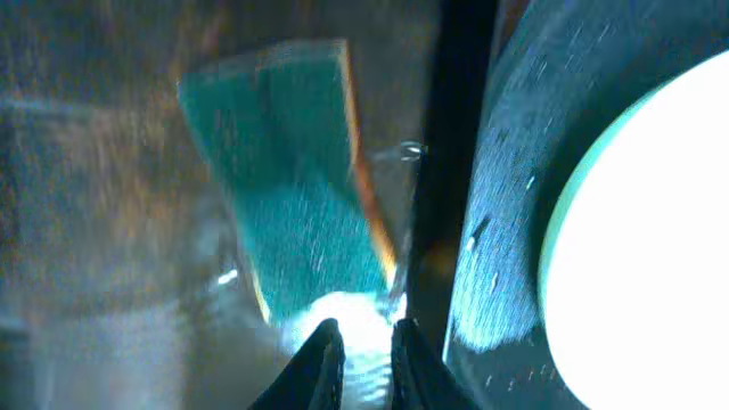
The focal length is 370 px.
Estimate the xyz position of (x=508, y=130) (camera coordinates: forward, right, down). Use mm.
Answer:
(156, 60, -32)

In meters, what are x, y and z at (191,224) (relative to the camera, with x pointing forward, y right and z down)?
(0.148, -0.070, 0.008)

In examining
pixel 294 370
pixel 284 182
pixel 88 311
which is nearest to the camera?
pixel 294 370

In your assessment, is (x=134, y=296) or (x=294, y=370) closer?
(x=294, y=370)

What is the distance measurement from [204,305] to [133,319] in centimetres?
2.9

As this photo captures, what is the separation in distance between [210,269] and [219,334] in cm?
3.1

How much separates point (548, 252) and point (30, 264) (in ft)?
0.72

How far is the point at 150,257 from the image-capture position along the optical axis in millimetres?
148

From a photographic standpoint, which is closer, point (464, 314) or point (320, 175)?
point (320, 175)

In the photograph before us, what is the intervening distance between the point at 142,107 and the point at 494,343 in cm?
18.9

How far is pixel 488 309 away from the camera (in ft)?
0.59

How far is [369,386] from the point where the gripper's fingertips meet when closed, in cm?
10.2

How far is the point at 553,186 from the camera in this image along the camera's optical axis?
168 millimetres

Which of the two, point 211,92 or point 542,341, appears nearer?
point 211,92

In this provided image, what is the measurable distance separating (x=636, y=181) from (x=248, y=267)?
17.6cm

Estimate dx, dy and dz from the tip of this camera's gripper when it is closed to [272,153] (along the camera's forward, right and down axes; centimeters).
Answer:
(3.1, -3.1, -5.2)

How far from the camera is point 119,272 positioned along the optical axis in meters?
0.15

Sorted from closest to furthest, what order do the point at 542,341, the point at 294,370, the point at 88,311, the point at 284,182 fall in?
the point at 294,370 < the point at 284,182 < the point at 88,311 < the point at 542,341

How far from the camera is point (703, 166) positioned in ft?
0.57

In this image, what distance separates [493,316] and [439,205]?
7.0 centimetres

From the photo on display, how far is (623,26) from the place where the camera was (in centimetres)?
15.1

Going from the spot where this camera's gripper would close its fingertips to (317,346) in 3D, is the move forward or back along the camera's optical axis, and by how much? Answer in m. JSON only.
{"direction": "back", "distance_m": 0.019}

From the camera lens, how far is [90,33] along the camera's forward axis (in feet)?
0.41

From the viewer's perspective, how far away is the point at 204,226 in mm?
148

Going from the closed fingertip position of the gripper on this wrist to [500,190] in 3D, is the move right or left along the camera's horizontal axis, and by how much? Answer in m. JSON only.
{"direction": "right", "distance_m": 0.060}

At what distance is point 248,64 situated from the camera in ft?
0.44

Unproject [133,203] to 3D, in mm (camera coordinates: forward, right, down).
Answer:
(142, -90, -1)
